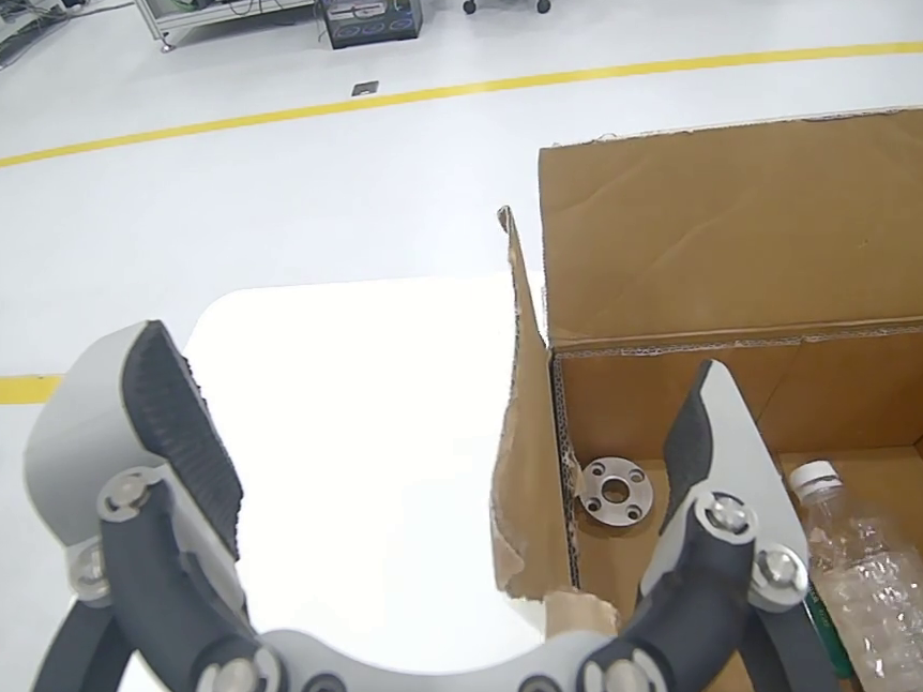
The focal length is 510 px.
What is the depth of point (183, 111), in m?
2.407
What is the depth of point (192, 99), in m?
2.479
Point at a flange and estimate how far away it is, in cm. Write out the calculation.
Pixel: (616, 495)
Endpoints: (616, 456), (616, 529)
Span in pixels = 529 − 456 = 73 px
Real span ≈ 5.6 cm
Distance from the camera = focal length × real span / span in pixels = 510 × 5.6 / 73 = 39.1 cm
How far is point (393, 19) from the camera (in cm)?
250.2
